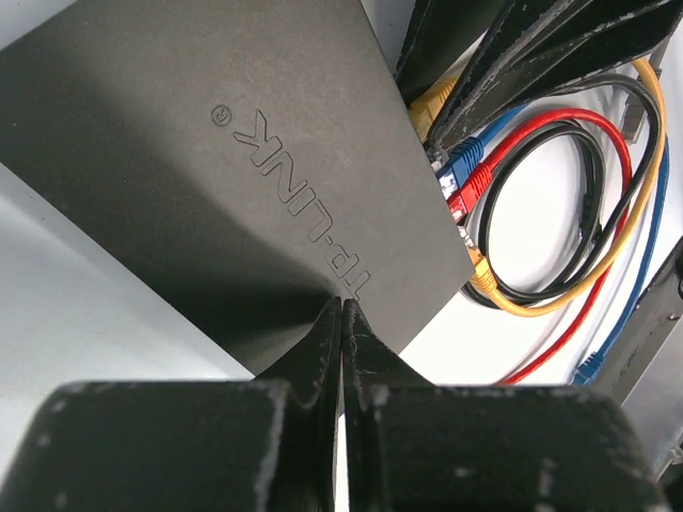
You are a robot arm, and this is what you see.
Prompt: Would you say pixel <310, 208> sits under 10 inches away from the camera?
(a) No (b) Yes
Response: b

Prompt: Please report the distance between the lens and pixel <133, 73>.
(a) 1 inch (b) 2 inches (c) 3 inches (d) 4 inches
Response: d

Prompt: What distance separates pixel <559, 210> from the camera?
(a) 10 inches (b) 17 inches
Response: a

